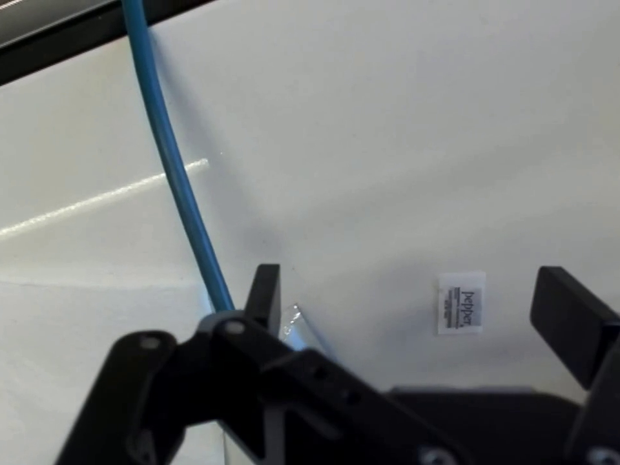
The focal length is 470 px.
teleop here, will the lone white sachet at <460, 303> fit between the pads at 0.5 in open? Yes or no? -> No
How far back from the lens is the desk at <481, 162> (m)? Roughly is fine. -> It's 0.23 m away.
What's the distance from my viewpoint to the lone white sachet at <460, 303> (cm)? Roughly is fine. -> 26 cm or so.
